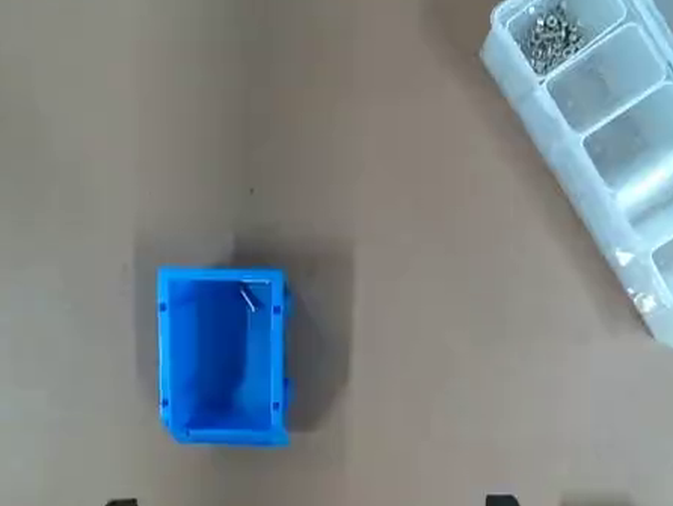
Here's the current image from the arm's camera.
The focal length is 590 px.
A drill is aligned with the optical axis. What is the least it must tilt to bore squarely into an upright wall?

About 86 deg

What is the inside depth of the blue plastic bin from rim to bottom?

About 0.075 m

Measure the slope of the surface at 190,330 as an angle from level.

About 83 deg

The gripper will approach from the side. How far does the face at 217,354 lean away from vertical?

About 90 deg

